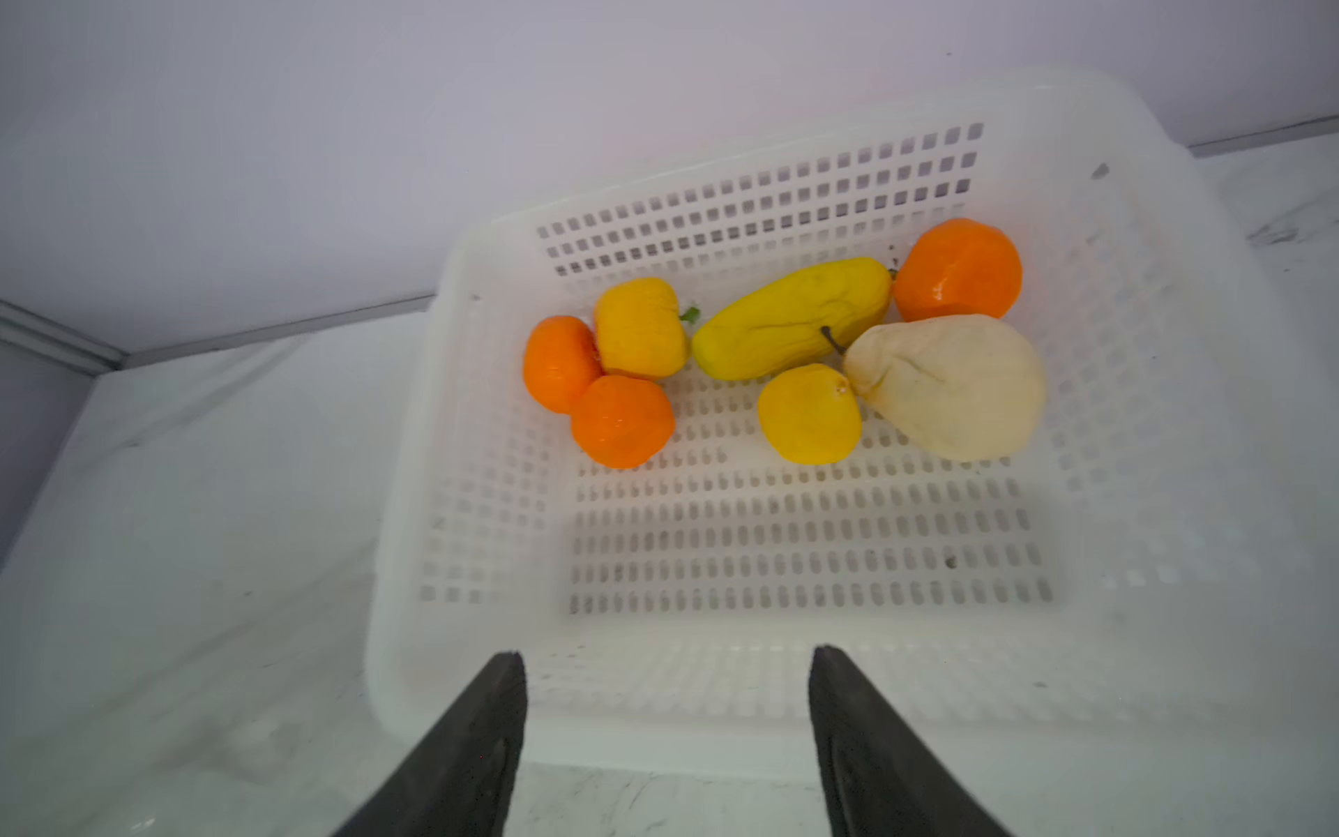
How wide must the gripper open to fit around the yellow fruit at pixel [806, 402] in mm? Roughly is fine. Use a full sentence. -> The yellow fruit at pixel [806, 402] measures 50 millimeters across.
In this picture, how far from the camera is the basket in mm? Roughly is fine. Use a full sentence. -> From the lens, the basket is about 222 millimeters away.
